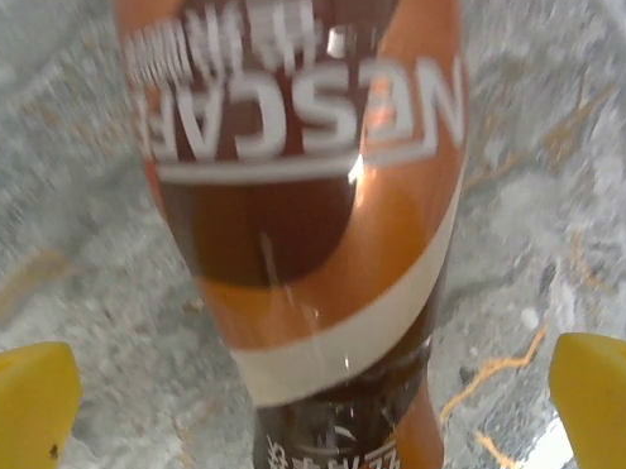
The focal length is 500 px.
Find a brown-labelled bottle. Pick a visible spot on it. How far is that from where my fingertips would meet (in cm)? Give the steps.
Where the fingertips would meet: pixel (314, 362), depth ≈ 9.3 cm
Brown-labelled bottle: pixel (286, 0), depth ≈ 5.7 cm
Forward = object depth - fingertip depth = 5.7 - 9.3 = -3.6 cm
Right of the fingertips ≈ -0.4 cm
Down from the fingertips ≈ -5.6 cm
Total distance = √(forward² + right² + down²) = √((-3.6)² + (-0.4)² + (-5.6)²) = 6.7 cm
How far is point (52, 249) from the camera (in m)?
0.11
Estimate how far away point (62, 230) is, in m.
0.11
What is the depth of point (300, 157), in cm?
6.1
